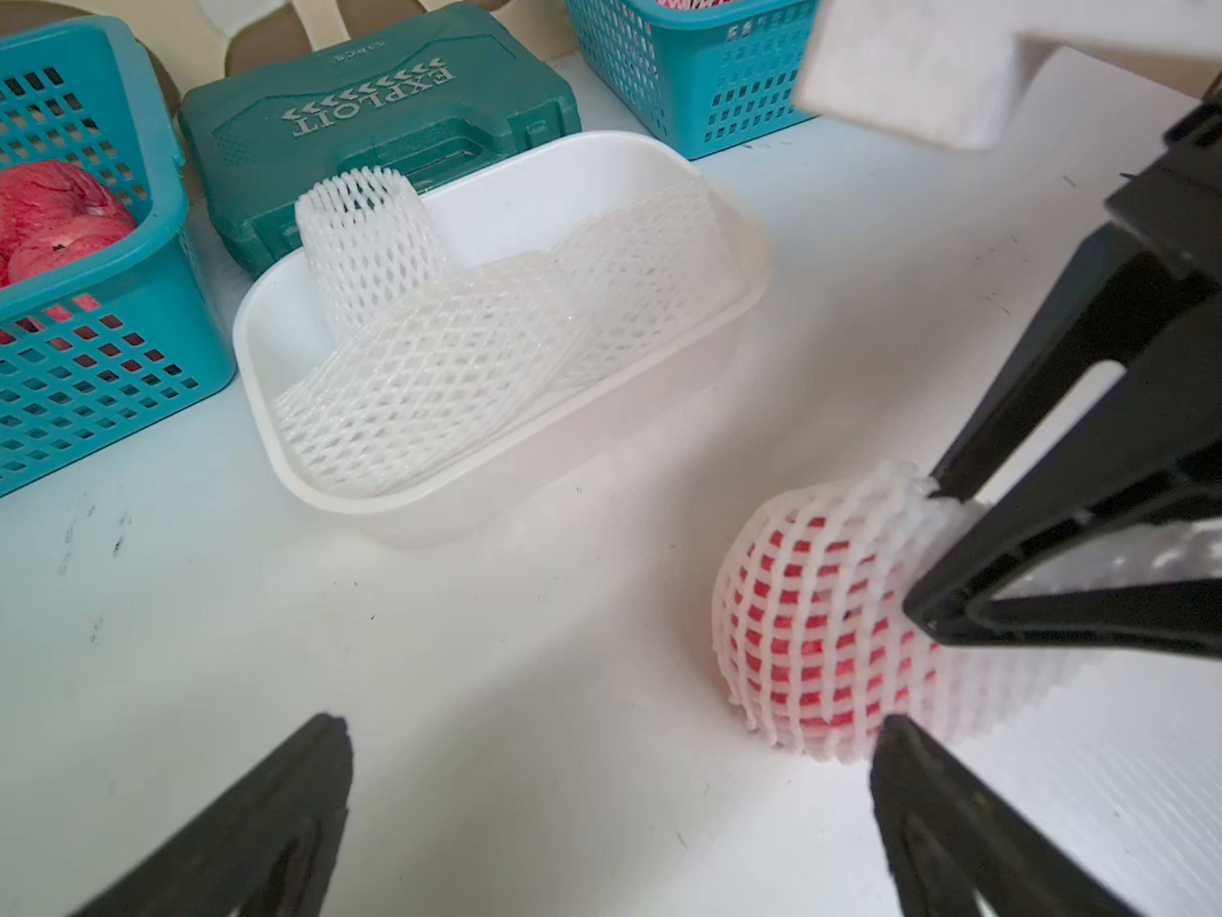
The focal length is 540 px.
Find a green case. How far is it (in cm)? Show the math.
Location: (431, 97)
Edge pixels: (205, 190), (523, 48)
Apparent span = √((523 - 205)² + (190 - 48)²) = 348 px
Physical span ≈ 23.3 cm
Distance = focal length × physical span / apparent span = 540 × 23.3 / 348 = 36.2 cm
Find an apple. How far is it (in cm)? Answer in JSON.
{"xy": [43, 193], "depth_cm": 30.5}
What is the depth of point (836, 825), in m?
0.194
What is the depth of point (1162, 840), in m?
0.187
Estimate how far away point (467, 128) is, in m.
0.361
